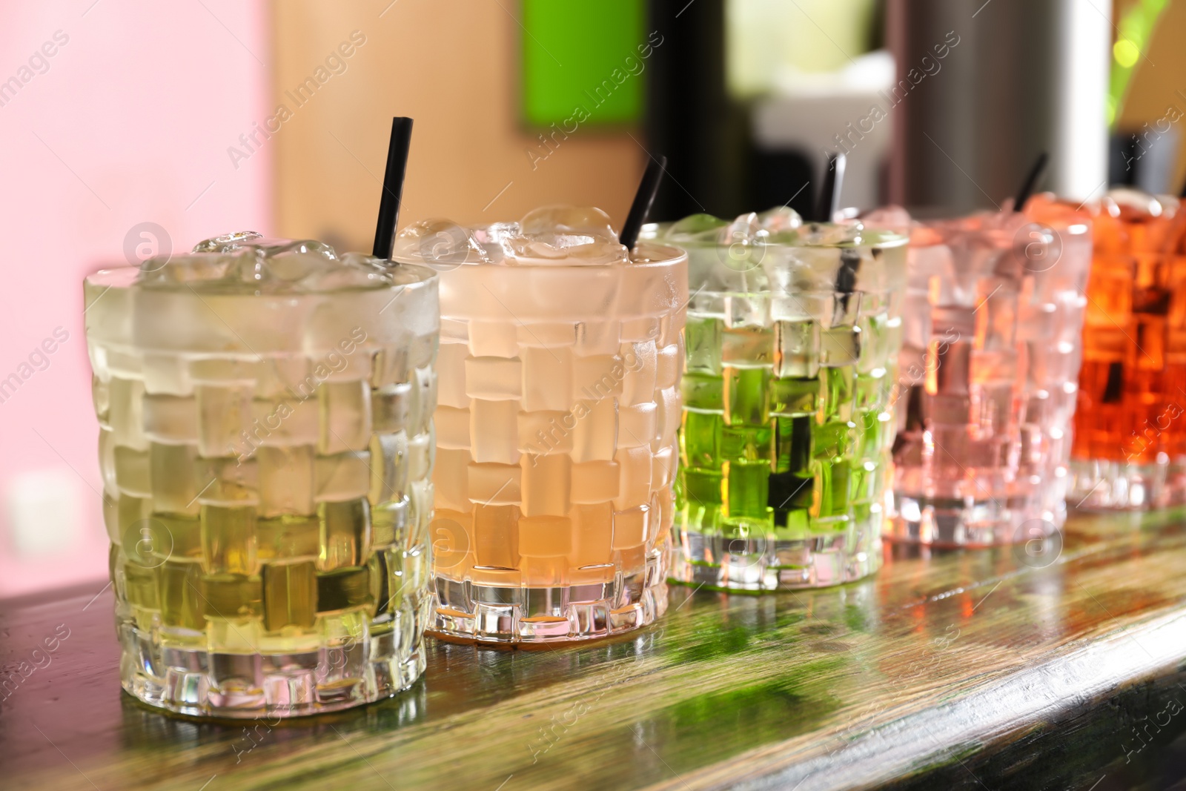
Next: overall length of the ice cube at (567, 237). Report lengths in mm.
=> 30
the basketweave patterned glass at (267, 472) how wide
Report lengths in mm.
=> 75
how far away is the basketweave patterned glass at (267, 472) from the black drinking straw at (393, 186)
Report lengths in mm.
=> 78
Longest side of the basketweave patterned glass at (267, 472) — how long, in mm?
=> 110
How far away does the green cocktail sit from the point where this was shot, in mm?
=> 542
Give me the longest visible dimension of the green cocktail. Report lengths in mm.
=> 105
